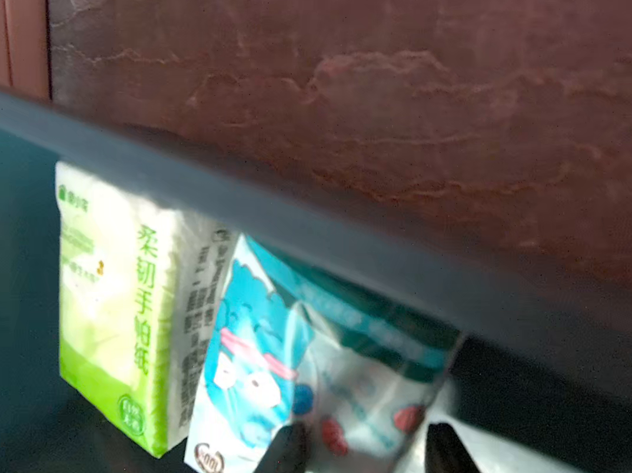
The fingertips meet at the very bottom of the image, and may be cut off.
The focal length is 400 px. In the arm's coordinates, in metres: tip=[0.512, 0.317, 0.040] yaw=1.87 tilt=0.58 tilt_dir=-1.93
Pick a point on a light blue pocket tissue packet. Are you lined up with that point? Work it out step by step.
Light blue pocket tissue packet: pixel (269, 367)
Where the gripper would land: (362, 448)
Gap right in the picture ≈ -0.018 m
Gap up in the picture ≈ 0.020 m
Picture right, in the arm's axes = (cos(yaw), sin(yaw)) = (cos(1.87), sin(1.87)) = (-0.295, 0.956)
Picture up, in the arm's axes = (-sin(yaw), cos(yaw)) = (-0.956, -0.295)
Move = gap right × picture right + gap up × picture up = -0.018 × (-0.295, 0.956) + 0.020 × (-0.956, -0.295) = (-0.014, -0.023) m
New position = tip + move = (0.512, 0.317) + (-0.014, -0.023) = (0.498, 0.294) m
Length of the move = √((-0.014)² + (-0.023)²) = 0.027 m
Lined up (within 0.02 m)? 0.027 ≥ 0.02, so no
